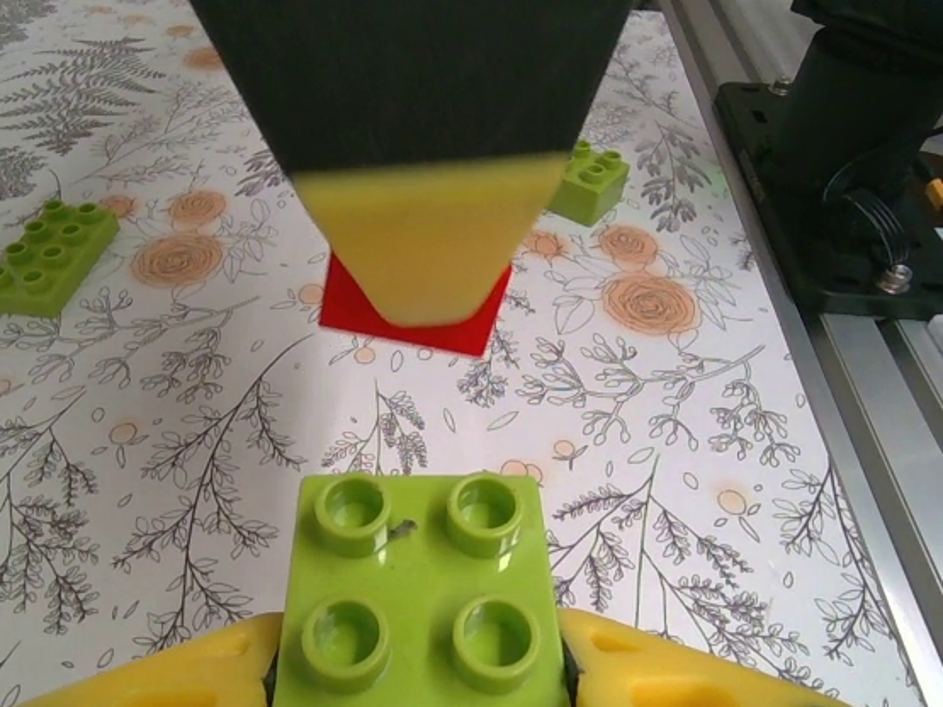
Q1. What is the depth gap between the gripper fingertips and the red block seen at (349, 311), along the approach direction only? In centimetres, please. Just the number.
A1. 4.7

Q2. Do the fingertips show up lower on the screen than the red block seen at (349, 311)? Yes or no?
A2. yes

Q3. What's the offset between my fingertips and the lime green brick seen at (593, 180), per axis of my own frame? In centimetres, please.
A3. right by 8.3, up by 3.1, forward by 24.5

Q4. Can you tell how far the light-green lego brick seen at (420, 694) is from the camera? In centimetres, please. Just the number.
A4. 6.8

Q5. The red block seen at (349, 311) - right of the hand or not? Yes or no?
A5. no

